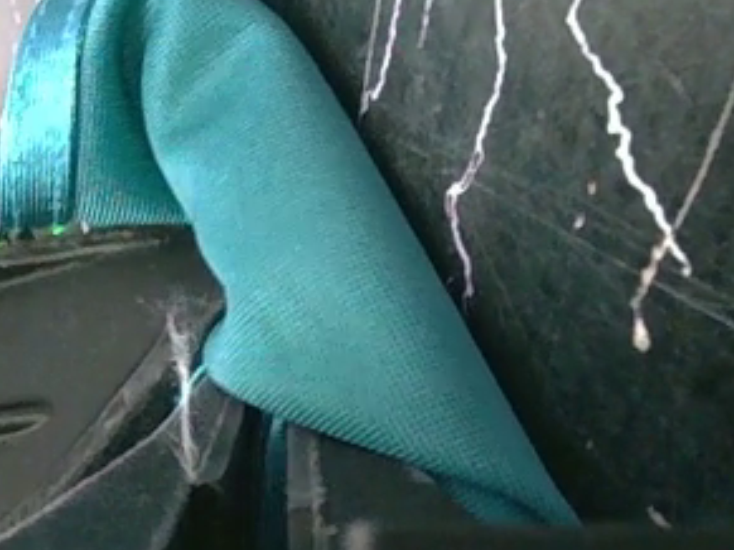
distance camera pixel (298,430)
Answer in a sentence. Its depth is about 4.4 inches.
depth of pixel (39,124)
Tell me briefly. About 5.3 inches.
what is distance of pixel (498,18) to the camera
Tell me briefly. Looks like 3.6 inches.
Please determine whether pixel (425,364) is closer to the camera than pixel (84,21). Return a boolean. true
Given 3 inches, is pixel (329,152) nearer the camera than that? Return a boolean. false
